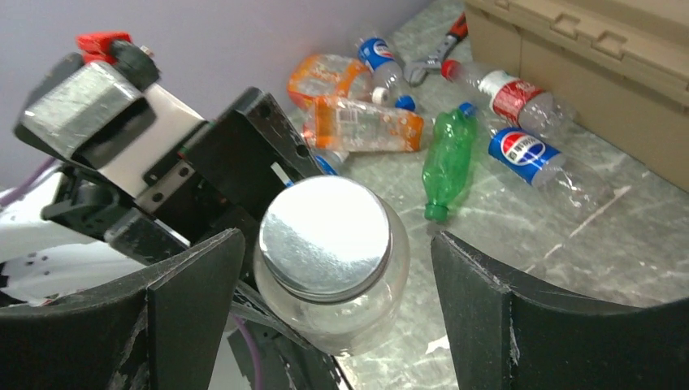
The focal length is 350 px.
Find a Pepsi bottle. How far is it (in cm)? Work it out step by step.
Pixel: (568, 183)
Edge pixels: (460, 109), (599, 207)
Size in pixels = sqrt((599 - 460)**2 + (207 - 109)**2) = 170 px
Actual size ~ 22.8 cm
Distance from the camera = focal length * actual size / size in pixels = 350 * 22.8 / 170 = 46.9 cm
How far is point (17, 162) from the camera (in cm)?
51.8
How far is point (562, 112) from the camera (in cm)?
45.1
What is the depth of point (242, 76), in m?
0.63
